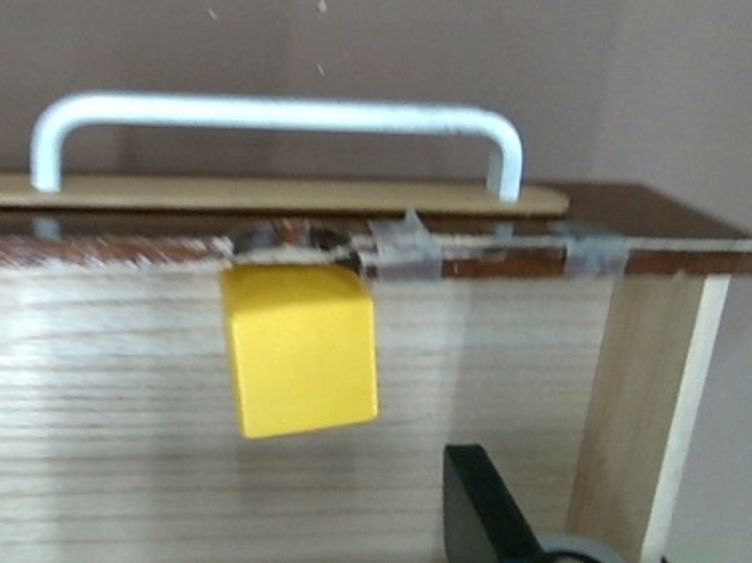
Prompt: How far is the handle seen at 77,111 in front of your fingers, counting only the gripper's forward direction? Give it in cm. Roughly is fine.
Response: 9 cm.

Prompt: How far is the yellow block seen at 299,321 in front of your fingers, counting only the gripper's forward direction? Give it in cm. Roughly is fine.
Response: 9 cm.

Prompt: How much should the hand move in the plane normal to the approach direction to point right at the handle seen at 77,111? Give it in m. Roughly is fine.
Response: Shift 0.05 m to the left and 0.07 m up.

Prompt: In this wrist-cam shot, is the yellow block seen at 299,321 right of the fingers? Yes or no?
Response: Yes.

